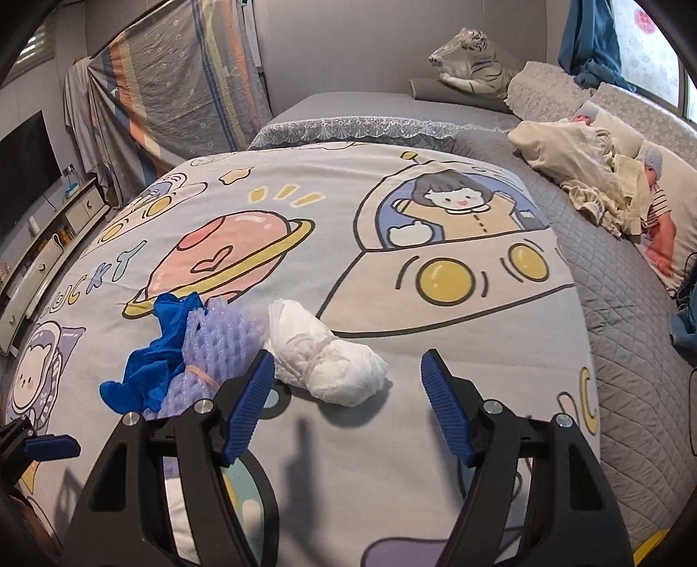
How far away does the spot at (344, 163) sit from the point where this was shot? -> About 345 millimeters.
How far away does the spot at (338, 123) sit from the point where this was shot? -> About 1048 millimeters.
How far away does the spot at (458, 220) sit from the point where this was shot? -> About 246 millimeters.
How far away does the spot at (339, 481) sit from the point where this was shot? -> About 113 millimeters.
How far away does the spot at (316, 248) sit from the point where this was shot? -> About 236 millimeters.
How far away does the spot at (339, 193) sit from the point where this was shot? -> About 297 millimeters.
